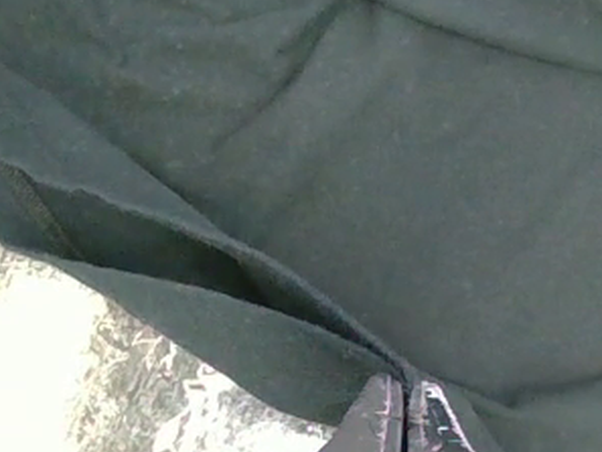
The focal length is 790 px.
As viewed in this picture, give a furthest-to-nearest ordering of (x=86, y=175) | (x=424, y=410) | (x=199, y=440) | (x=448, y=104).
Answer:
(x=448, y=104)
(x=199, y=440)
(x=86, y=175)
(x=424, y=410)

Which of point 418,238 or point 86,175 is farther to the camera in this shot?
point 418,238

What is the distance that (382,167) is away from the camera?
1.248 feet

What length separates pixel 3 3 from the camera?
0.368m

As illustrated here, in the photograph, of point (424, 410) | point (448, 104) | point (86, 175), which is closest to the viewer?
point (424, 410)

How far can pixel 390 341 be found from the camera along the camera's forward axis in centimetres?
37.1

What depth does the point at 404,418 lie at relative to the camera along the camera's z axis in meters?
0.121

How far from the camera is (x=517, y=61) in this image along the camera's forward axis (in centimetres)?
39.6

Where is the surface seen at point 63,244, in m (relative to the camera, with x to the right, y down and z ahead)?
(-0.094, 0.008, 0.334)

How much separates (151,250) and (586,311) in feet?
0.707

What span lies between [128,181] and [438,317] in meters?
0.154

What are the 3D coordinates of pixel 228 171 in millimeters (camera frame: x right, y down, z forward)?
(-32, -24, 370)

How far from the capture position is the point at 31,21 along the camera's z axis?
0.369 metres

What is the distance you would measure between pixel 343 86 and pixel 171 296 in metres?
0.155

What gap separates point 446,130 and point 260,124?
0.296 ft

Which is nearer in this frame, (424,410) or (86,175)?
(424,410)

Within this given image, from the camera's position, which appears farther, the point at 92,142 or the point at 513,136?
the point at 513,136

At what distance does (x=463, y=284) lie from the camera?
380 mm

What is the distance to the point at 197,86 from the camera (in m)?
0.373

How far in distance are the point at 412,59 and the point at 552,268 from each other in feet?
0.408

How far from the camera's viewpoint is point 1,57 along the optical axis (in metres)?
0.364

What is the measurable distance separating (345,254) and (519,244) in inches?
3.50

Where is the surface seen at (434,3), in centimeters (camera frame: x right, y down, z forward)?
(6.5, -10.6, 38.2)
